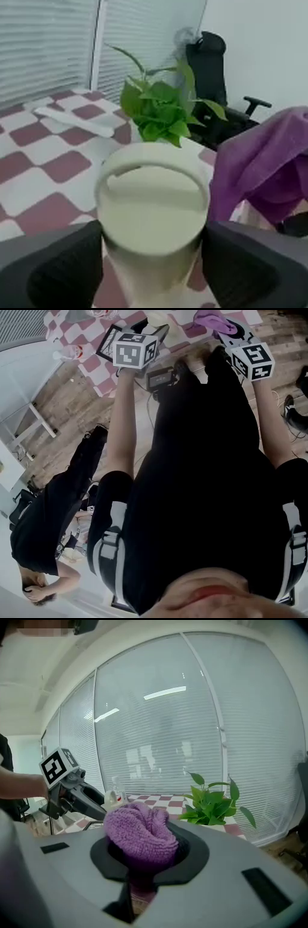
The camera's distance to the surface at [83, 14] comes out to 51 cm.
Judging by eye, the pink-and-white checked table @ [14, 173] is 31 cm from the camera.
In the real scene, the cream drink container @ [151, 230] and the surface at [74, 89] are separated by 67 cm, point to point.
